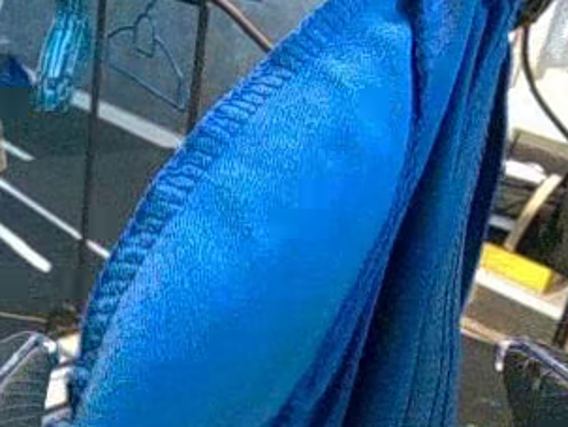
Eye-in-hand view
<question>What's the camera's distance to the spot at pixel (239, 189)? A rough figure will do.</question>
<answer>12 centimeters</answer>
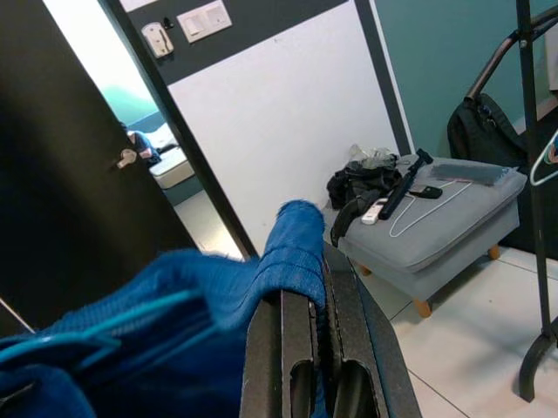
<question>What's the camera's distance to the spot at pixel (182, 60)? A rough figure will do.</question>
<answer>103 centimeters</answer>
